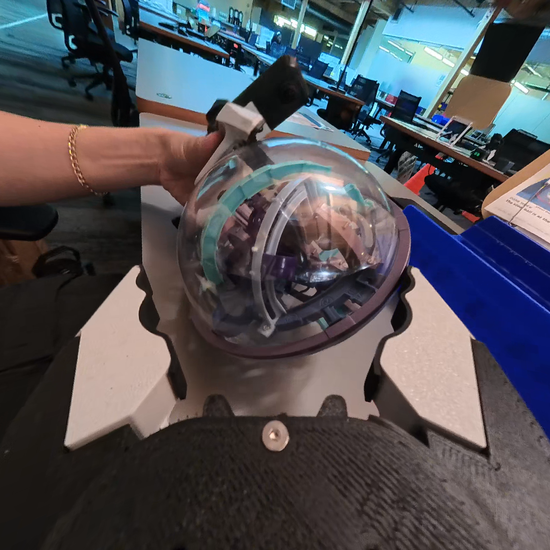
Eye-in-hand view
Please tell me the depth of the point at (519, 368) as seen from the camera. (Unit: metres) Number only.
0.214
Order the point at (236, 206) and the point at (437, 490) by distance to the camera: which is closest?
point at (437, 490)
Can you tell if the point at (390, 221) is closer to the camera than the point at (247, 504)? Yes or no?
No.
Which is farther from the spot the photo was taken from, the point at (242, 508) or the point at (442, 7)?
point at (442, 7)
Estimate the true distance between the point at (442, 7) and the point at (236, 206). (Unit: metres) Number only.
8.175
Please estimate how far the point at (390, 221) lies from the point at (247, 504). (Unit: metres) Number only.
0.129
